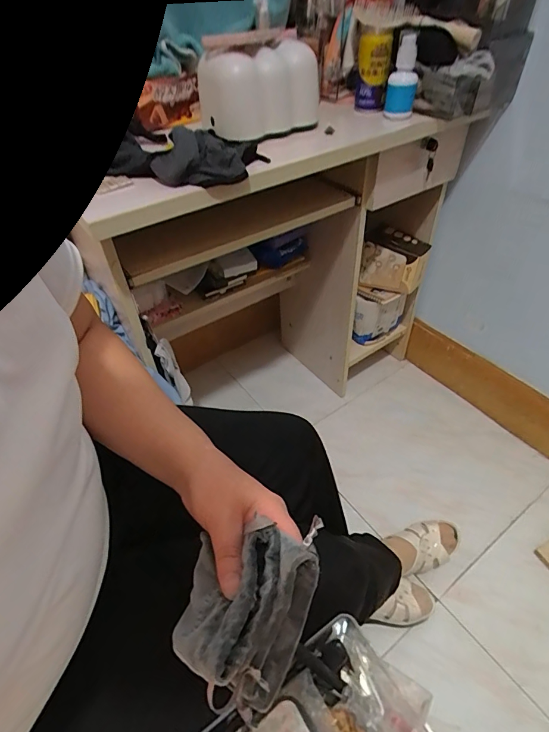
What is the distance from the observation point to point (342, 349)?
1139 millimetres

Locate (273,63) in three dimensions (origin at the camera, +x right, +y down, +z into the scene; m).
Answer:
(-0.001, -0.486, 0.655)

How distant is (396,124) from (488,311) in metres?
0.63

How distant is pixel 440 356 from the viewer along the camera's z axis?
119.6 cm

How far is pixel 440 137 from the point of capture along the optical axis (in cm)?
78.8

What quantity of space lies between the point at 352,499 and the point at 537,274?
0.70 m

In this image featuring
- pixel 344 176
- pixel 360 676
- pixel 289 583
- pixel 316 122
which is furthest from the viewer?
pixel 344 176

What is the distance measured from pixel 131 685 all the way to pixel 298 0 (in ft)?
3.74

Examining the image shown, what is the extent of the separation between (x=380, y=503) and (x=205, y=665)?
0.85 m

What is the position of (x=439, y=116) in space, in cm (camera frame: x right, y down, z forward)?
(30.6, -46.4, 75.7)

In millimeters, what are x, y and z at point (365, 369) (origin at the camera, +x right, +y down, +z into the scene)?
(286, 12, 1284)

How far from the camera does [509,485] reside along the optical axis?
1021mm

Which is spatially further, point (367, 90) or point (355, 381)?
point (355, 381)

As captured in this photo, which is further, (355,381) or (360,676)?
(355,381)

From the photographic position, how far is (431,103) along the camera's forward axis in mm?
746

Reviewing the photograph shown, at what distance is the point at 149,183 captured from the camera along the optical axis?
57.2 cm

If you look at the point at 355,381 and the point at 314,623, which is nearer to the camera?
the point at 314,623

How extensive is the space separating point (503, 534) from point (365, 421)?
420 mm

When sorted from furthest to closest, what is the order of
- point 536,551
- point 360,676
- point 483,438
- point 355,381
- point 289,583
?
point 355,381
point 483,438
point 536,551
point 360,676
point 289,583

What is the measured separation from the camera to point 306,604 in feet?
0.87

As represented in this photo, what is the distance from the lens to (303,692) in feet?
1.15

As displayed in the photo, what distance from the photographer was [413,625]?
796 mm

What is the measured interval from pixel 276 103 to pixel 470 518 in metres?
0.96
